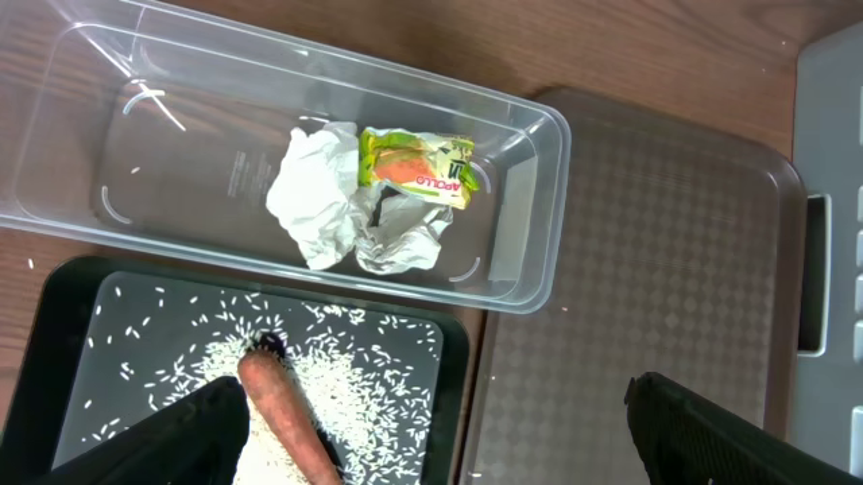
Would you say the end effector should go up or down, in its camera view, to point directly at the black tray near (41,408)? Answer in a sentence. It has to go down to point at the black tray near (41,408).
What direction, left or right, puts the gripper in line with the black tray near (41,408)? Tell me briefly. Left, that's it.
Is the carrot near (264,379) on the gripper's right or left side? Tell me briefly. Left, that's it.
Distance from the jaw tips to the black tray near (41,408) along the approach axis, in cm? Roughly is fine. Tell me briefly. 13 cm in the pointing direction.
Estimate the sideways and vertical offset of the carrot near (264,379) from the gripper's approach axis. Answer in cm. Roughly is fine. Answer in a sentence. To line the gripper up with the carrot near (264,379) in its own frame, it should move 11 cm left and 14 cm down.
